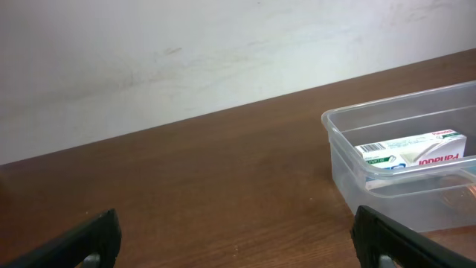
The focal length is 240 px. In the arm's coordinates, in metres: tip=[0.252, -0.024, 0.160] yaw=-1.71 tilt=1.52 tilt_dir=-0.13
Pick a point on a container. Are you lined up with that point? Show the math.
Container: pixel (428, 202)
Where the gripper would land if it went straight down: below the image
Offset right in the image ~ 0.156 m
Offset up in the image ~ 0.097 m
Image right, in the arm's axes = (cos(yaw), sin(yaw)) = (cos(-1.71), sin(-1.71)) = (-0.139, -0.990)
Image up, in the arm's axes = (-sin(yaw), cos(yaw)) = (0.990, -0.139)
Move = offset right * image right + offset up * image up = 0.156 * (-0.139, -0.990) + 0.097 * (0.990, -0.139) = (0.074, -0.168) m
Goal = tip + move = (0.252, -0.024) + (0.074, -0.168) = (0.326, -0.192) m
Distance to move = sqrt(0.074**2 + (-0.168)**2) = 0.184 m
Lined up (within 0.02 m)? 0.184 >= 0.02, so no
